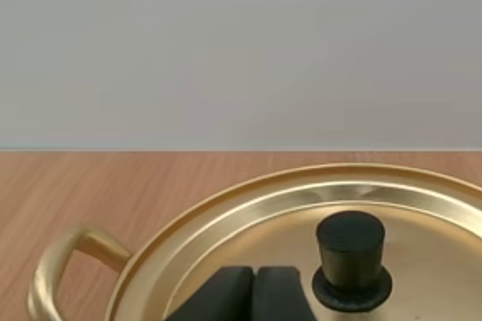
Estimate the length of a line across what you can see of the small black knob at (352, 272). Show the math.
Actual size: about 3.3 cm
Opposite edges: (352, 211), (352, 311)
Size in pixels = 311 - 211 = 100 px
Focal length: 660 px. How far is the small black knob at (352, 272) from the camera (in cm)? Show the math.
Distance from the camera = focal length * actual size / size in pixels = 660 * 3.3 / 100 = 21.8 cm
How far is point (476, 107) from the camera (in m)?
0.43
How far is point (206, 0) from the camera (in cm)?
39.9
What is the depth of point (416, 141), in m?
0.45
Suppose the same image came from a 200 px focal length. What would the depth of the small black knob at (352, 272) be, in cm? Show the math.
Distance from the camera = focal length * actual size / size in pixels = 200 * 3.3 / 100 = 6.6 cm
